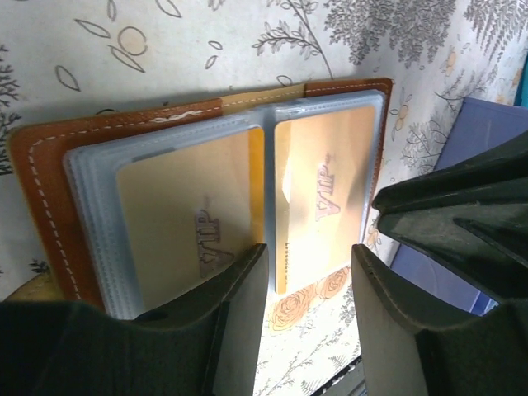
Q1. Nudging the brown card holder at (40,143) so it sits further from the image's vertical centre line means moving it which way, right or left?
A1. left

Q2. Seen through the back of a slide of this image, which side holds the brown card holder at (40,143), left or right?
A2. right

